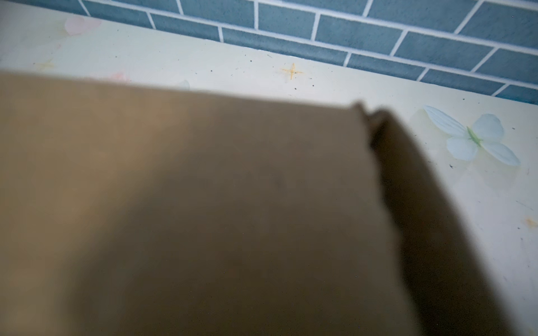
Before grasping the yellow cross seen at (x=292, y=71), what lateral and vertical alignment move is needed?
=> Right 0.031 m, up 0.090 m.
Is the yellow cross seen at (x=292, y=71) still farther away than 0.5 m along the line the tool tip is pointing? (Y/N)
=> N.
